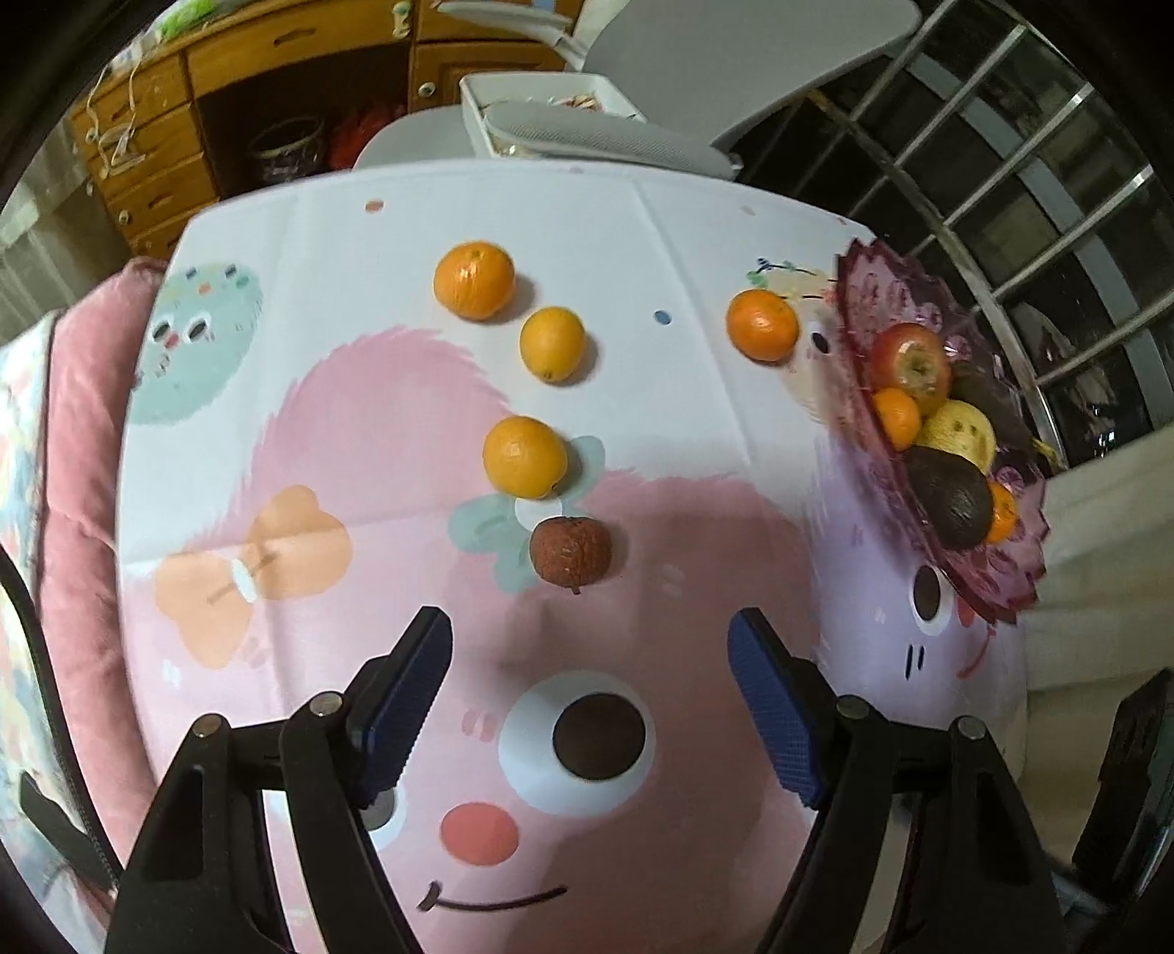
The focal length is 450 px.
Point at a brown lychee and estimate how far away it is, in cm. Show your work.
Position in the image: (569, 550)
Edge pixels: (530, 555), (613, 555)
Size in pixels = 613 - 530 = 83 px
Actual size ≈ 3.3 cm
Distance = focal length · actual size / size in pixels = 450 · 3.3 / 83 = 17.9 cm
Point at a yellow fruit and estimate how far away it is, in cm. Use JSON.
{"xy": [958, 434], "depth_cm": 22.0}
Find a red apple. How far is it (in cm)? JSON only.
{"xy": [910, 364], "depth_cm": 22.8}
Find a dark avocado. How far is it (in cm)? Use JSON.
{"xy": [949, 500], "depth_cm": 19.7}
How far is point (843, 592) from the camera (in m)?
0.226
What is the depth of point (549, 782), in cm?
16.5
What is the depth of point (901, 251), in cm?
44.2
